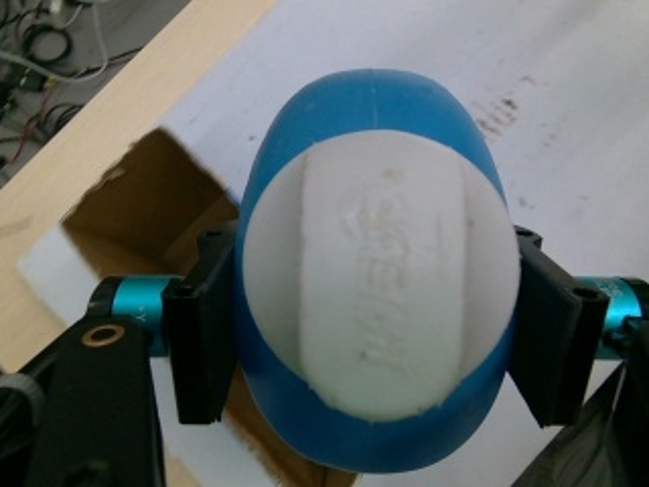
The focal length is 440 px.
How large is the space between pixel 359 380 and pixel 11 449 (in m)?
0.052

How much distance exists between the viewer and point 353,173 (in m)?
0.072

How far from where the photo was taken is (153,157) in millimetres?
319

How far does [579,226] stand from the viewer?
1.400ft

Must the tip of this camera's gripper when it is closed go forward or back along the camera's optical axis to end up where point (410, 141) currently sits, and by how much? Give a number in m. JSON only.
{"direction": "back", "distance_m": 0.036}

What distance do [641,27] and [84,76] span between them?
1.340 m

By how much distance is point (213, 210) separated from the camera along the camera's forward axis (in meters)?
0.454

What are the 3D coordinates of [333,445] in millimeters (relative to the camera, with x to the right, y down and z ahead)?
(2, 40, 88)

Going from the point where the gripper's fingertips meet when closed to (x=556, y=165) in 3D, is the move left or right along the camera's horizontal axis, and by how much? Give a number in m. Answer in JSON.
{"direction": "right", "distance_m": 0.222}

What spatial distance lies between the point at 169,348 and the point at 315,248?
0.035 meters

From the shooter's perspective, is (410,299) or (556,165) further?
(556,165)

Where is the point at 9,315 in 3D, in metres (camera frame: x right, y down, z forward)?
(-0.344, 0.079, 0.477)

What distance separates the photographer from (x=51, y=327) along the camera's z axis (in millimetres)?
471

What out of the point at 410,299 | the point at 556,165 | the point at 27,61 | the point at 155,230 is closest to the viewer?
the point at 410,299

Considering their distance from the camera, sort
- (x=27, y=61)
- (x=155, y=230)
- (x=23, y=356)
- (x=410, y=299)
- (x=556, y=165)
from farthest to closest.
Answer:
(x=27, y=61) > (x=23, y=356) > (x=556, y=165) > (x=155, y=230) > (x=410, y=299)

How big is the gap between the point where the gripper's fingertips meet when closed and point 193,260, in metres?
0.365

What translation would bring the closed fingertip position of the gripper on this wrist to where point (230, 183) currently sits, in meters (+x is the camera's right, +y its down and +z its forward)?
(-0.108, -0.070, 0.346)

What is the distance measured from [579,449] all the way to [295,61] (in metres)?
0.497

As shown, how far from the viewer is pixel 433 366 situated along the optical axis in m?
0.067

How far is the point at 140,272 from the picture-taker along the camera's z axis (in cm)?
36.3

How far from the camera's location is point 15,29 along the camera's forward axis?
1295mm

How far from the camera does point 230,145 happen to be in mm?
466

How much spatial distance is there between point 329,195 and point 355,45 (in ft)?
1.485

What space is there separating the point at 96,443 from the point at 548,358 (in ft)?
0.246

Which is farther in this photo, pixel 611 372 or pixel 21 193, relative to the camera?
pixel 21 193

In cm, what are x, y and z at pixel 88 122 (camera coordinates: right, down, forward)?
(-27.2, -13.9, 50.4)

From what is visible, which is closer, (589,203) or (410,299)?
(410,299)
